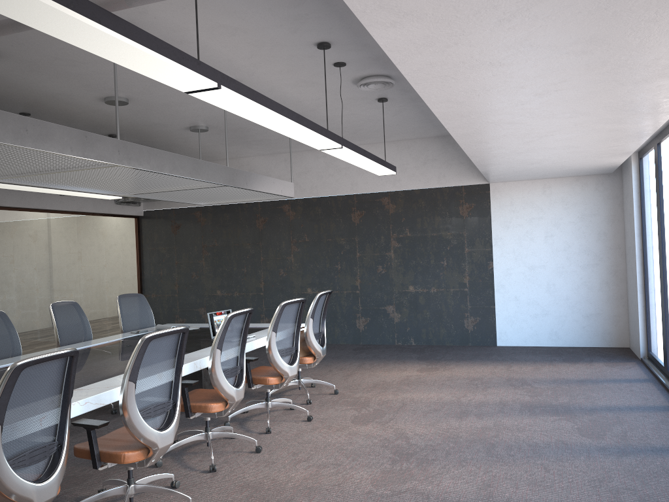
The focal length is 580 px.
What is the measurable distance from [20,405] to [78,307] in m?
4.01

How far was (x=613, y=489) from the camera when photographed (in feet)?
12.0

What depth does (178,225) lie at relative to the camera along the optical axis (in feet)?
35.9

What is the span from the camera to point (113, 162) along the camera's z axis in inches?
168

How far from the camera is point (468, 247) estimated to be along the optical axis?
917cm

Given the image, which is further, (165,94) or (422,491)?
(165,94)

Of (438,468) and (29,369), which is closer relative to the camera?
(29,369)

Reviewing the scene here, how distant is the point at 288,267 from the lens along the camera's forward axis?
10.2 metres

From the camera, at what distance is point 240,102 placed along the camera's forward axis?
331cm

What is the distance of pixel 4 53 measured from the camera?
15.9 ft

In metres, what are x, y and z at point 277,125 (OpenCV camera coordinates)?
(-0.39, -0.85, 3.93)

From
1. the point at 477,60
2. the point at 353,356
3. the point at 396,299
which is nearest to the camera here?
the point at 477,60

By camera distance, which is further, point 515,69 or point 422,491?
point 422,491

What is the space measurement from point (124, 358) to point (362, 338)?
17.6 feet

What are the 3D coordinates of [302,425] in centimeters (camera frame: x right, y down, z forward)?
(-30, 160, 532)

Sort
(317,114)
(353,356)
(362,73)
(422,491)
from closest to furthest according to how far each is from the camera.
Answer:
(422,491) < (362,73) < (317,114) < (353,356)

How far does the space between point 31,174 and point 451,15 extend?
3.67 metres

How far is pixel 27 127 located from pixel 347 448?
3258mm

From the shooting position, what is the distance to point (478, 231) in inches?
359

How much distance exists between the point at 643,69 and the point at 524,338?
6.18 metres

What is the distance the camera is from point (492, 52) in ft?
9.57

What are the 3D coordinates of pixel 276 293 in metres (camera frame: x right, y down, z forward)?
(-1.03, 0.76, 10.29)

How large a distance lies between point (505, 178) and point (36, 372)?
279 inches
